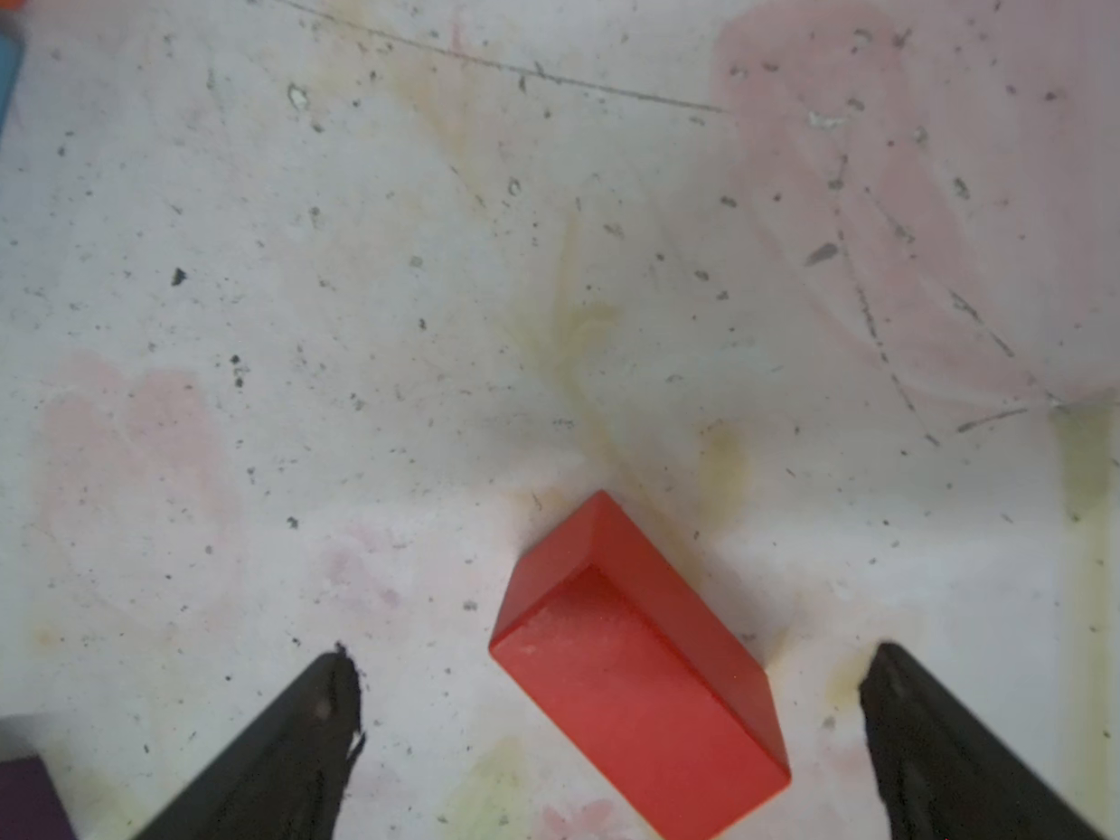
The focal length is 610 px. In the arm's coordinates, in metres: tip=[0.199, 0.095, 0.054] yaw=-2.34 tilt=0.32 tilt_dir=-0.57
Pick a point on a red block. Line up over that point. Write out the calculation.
Red block: pixel (607, 637)
Where the gripper would land: (612, 619)
Offset right in the image ≈ -0.001 m
Offset up in the image ≈ -0.004 m
Image right, in the arm's axes = (cos(yaw), sin(yaw)) = (cos(-2.34), sin(-2.34)) = (-0.696, -0.718)
Image up, in the arm's axes = (-sin(yaw), cos(yaw)) = (0.718, -0.696)
Move = offset right · image right + offset up · image up = -0.001 · (-0.696, -0.718) + (-0.004) · (0.718, -0.696) = (-0.002, 0.004) m
Target = tip + move = (0.199, 0.095) + (-0.002, 0.004) = (0.197, 0.099) m
Length of the move = √((-0.002)² + 0.004²) = 0.004 m
Already lined up (within 0.02 m)? 0.004 < 0.02, so yes
